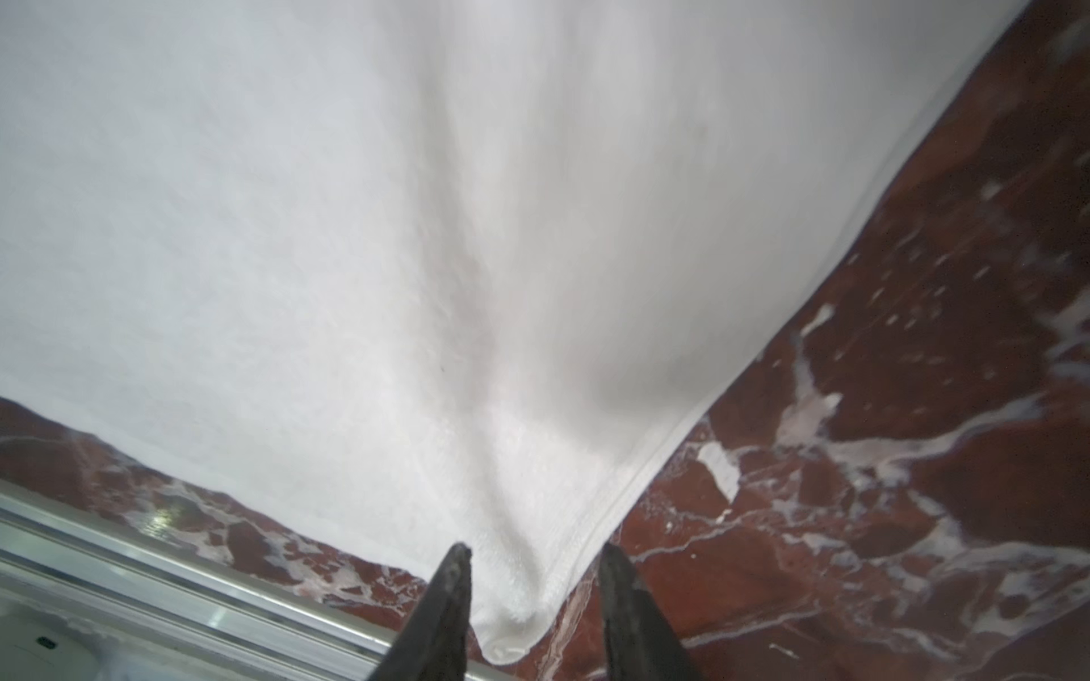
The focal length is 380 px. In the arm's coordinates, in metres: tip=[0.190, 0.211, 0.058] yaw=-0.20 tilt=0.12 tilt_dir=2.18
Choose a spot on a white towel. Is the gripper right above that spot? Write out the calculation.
White towel: pixel (403, 253)
Where the gripper would land: (540, 433)
Gap right in the image ≈ -0.043 m
Gap up in the image ≈ 0.061 m
Image right, in the arm's axes = (cos(yaw), sin(yaw)) = (cos(-0.20), sin(-0.20)) = (0.980, -0.199)
Image up, in the arm's axes = (-sin(yaw), cos(yaw)) = (0.199, 0.980)
Move = gap right · image right + gap up · image up = -0.043 · (0.980, -0.199) + 0.061 · (0.199, 0.980) = (-0.030, 0.068) m
Goal = tip + move = (0.190, 0.211) + (-0.030, 0.068) = (0.160, 0.279) m
Length of the move = √((-0.030)² + 0.068²) = 0.074 m
Lined up (within 0.02 m)? 0.074 ≥ 0.02, so no
